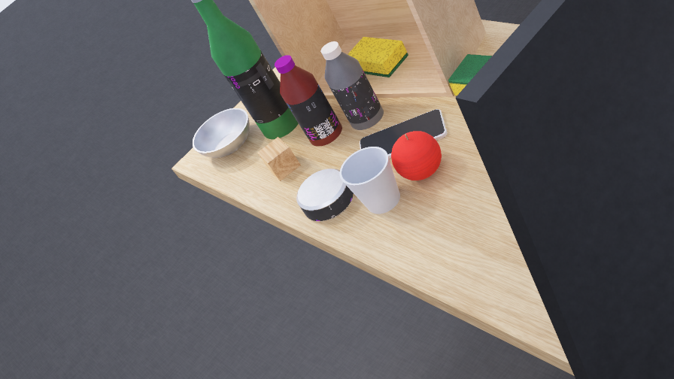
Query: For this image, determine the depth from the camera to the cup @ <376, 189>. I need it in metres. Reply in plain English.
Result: Looks like 1.07 m.
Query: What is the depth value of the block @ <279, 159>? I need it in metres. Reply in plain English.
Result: I'd estimate 1.25 m.
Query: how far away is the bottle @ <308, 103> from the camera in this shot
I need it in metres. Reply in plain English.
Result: Around 1.23 m.
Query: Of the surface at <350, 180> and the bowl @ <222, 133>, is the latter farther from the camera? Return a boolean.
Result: True
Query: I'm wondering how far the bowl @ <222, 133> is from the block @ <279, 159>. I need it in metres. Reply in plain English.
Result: Approximately 0.23 m.
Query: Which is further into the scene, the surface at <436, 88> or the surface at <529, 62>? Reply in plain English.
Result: The surface at <436, 88> is farther.
